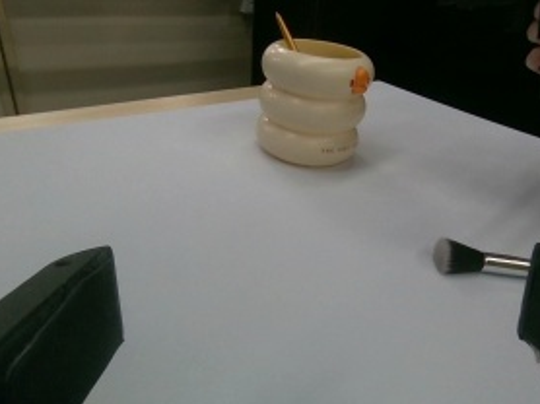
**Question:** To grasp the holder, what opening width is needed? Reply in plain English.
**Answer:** It measures about 9.2 cm.

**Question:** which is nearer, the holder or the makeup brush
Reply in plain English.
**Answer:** The makeup brush.

